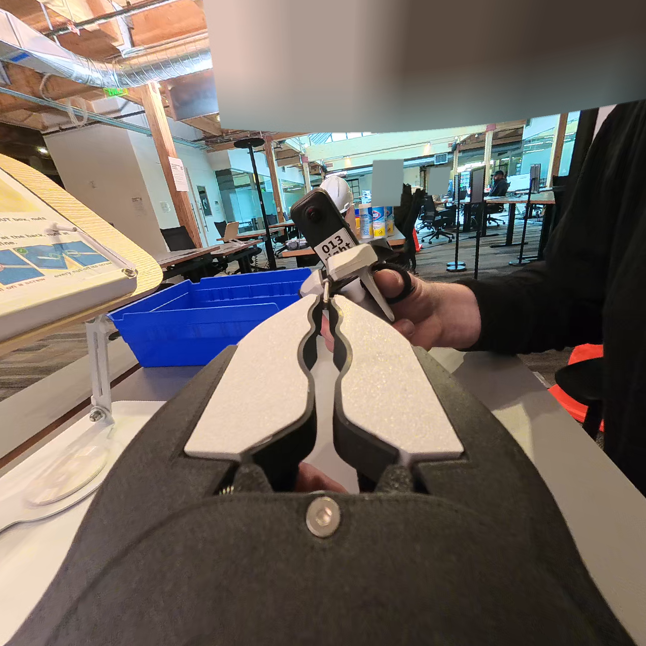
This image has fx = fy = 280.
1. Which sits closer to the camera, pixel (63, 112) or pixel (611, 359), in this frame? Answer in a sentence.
Pixel (611, 359) is nearer the lens.
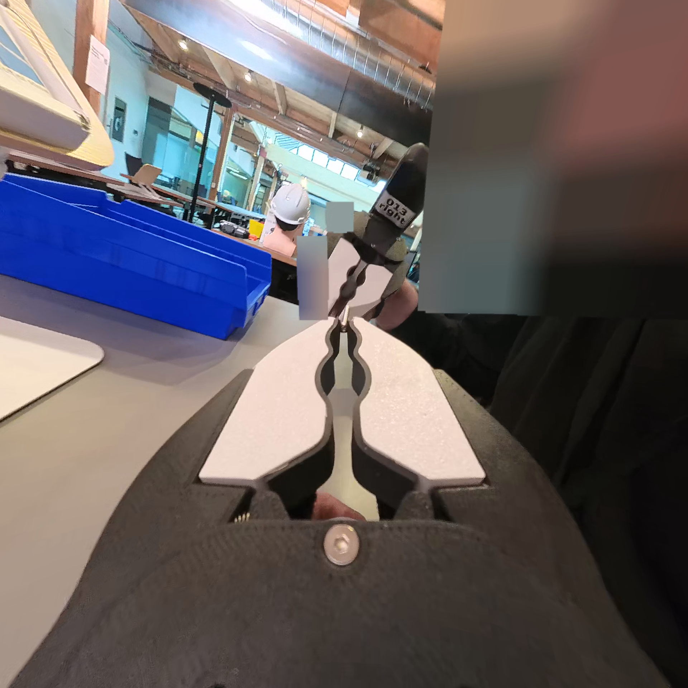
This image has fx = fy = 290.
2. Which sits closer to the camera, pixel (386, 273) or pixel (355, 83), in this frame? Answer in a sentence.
Pixel (386, 273) is nearer the lens.
